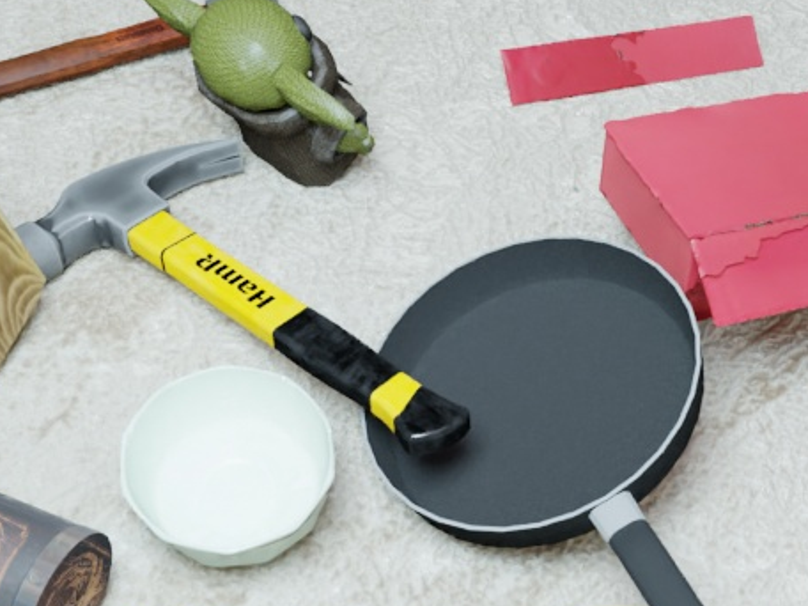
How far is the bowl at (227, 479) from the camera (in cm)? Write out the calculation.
Opposite edges: (119, 469), (335, 470)
True size parallel to the image plane ≈ 12.1 cm
Size in pixels = √((335 − 119)² + (470 − 469)²) = 216 px
Focal length ≈ 1630 px
Depth = focal length × true size ÷ size in pixels = 1630 × 12.1 ÷ 216 = 91.3 cm
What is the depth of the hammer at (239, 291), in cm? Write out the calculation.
Opposite edges: (20, 225), (463, 435)
True size parallel to the image plane ≈ 29.4 cm
Size in pixels = √((463 − 20)² + (435 − 225)²) = 490 px
Depth = focal length × true size ÷ size in pixels = 1630 × 29.4 ÷ 490 = 97.8 cm
